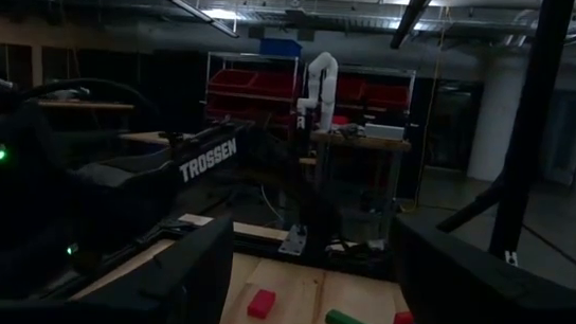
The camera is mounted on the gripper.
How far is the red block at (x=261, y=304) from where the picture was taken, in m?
Somewhere near 0.56 meters.
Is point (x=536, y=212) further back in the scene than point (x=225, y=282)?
yes
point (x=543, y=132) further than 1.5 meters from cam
no
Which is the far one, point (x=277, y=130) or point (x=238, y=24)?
It would be point (x=238, y=24).
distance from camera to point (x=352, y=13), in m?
Somewhere near 4.49 meters.
